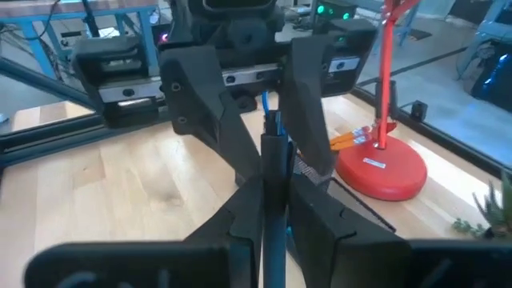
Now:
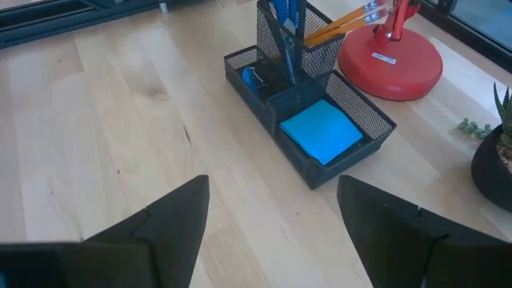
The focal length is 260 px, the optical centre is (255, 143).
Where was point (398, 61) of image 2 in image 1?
[387, 165]
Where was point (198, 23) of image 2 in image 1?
hidden
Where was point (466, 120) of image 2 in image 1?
[458, 219]
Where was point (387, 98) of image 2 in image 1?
[382, 198]
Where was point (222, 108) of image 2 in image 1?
hidden
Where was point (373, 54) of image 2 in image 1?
[364, 160]
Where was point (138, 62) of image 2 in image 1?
[156, 168]
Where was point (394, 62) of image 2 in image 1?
[383, 166]
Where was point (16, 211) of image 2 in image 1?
out of view
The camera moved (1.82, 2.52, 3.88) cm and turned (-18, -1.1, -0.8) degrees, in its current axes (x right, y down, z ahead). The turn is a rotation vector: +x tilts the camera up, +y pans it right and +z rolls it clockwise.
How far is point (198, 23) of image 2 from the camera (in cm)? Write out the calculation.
Match in image 1: hidden, so can't triangulate
Depth ≈ 44.3 cm
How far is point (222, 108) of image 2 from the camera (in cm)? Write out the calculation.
Match in image 1: hidden, so can't triangulate
Depth ≈ 34.7 cm
